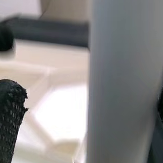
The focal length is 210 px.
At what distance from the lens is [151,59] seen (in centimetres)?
8.0

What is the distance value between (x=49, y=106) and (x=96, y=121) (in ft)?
0.943

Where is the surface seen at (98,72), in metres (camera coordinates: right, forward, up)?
(0.007, 0.083, 0.003)

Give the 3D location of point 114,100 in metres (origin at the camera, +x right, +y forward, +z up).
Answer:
(0.013, 0.085, -0.008)

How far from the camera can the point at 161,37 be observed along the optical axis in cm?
7.7

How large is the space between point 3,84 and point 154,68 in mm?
63

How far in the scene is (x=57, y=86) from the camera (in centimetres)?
43.1

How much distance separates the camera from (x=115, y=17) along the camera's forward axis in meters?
0.073

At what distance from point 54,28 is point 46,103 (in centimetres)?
48.9

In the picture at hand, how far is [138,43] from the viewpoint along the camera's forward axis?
0.076 meters

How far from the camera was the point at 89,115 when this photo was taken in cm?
9.5

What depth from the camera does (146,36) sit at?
7.5 centimetres

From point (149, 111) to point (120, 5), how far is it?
0.047 m

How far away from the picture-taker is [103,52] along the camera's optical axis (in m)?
0.079
